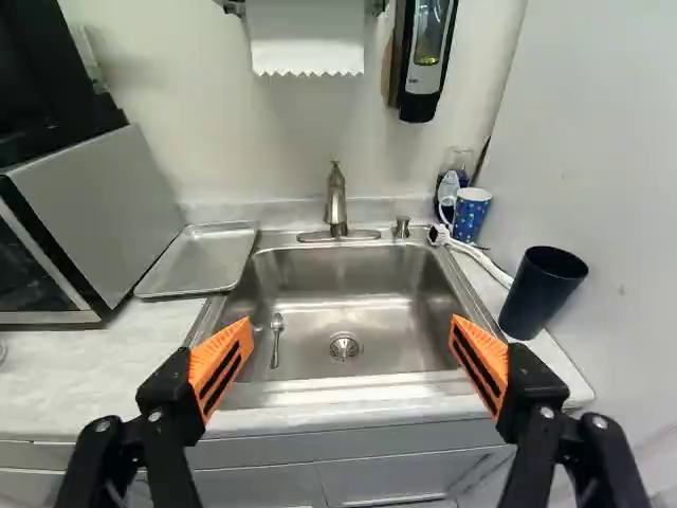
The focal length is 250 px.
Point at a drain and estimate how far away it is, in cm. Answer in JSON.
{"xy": [344, 348], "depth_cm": 72.2}
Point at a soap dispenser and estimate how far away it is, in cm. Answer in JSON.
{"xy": [424, 21], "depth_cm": 49.4}
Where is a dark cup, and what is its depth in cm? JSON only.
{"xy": [540, 295], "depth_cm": 41.2}
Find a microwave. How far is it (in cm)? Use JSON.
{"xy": [90, 214], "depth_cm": 47.3}
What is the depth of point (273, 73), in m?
0.450
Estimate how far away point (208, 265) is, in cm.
66.6
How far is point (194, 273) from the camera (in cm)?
63.8
